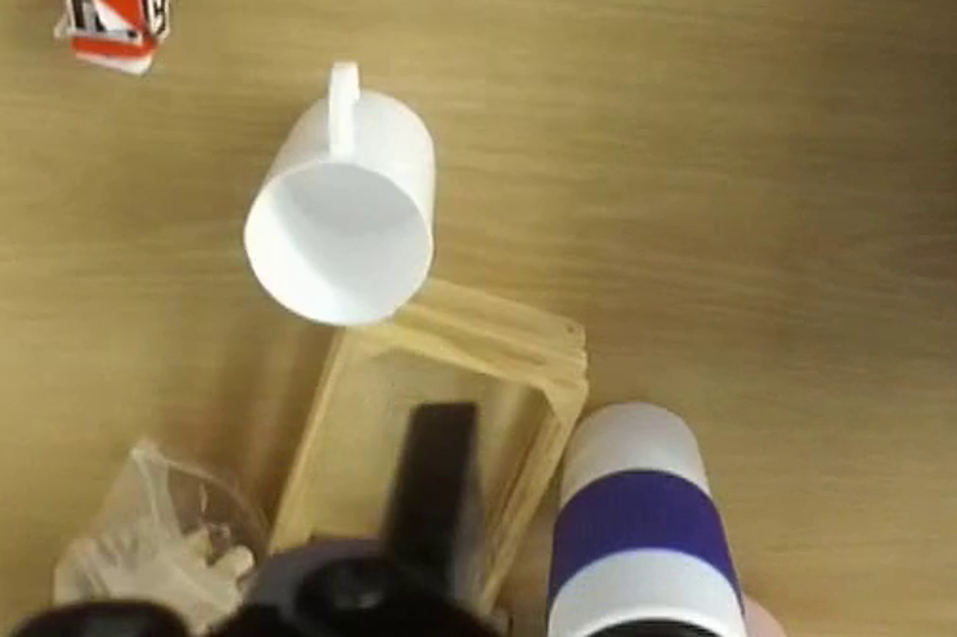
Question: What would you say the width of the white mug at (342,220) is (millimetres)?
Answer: 69mm

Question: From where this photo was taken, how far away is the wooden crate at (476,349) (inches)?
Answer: 23.7in

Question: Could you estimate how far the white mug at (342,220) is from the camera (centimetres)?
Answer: 54.7cm

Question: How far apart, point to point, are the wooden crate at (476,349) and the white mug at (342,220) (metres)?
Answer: 0.090m

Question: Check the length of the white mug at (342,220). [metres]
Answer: 0.100m

